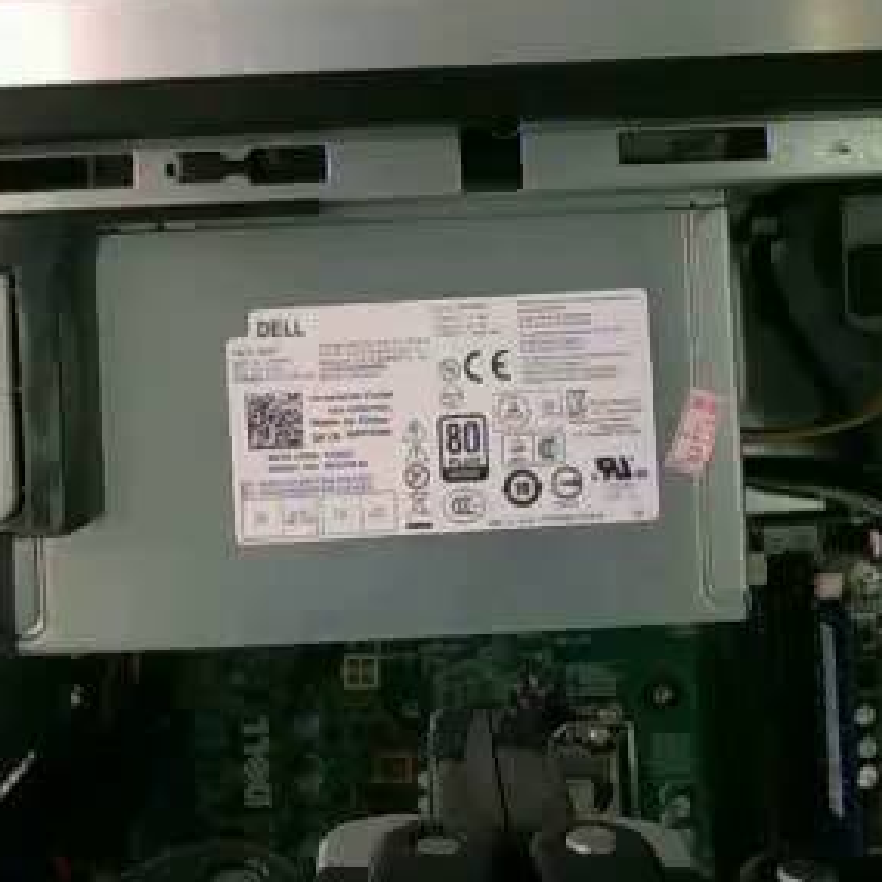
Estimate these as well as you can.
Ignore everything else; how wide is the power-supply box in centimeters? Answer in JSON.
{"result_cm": 7.6}
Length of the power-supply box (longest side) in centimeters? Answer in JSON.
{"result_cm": 11.5}
